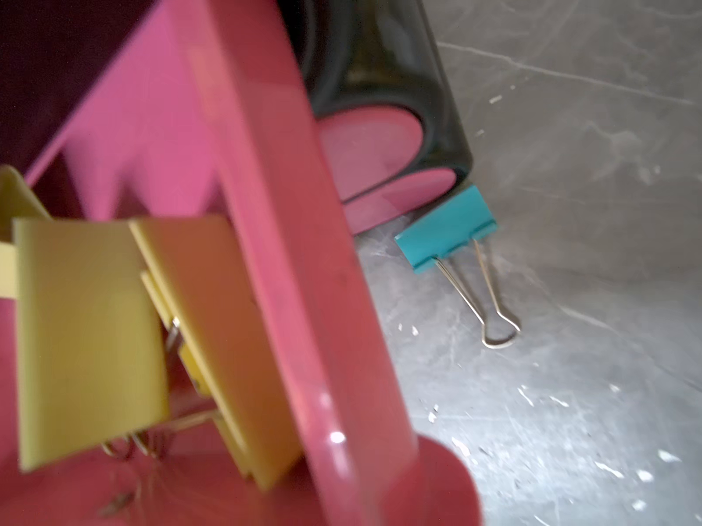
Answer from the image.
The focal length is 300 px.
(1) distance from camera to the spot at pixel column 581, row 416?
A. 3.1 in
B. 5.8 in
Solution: B. 5.8 in
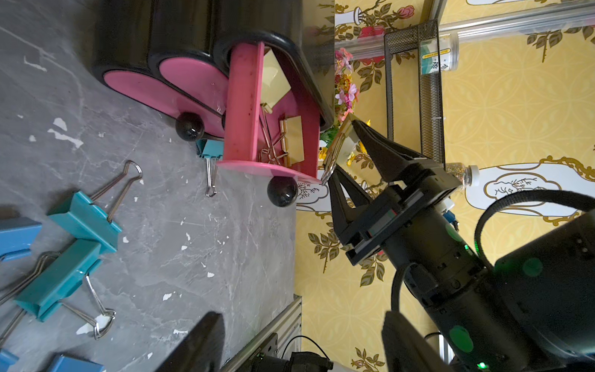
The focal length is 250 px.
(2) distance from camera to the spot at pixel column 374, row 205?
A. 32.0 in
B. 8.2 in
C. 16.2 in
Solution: B. 8.2 in
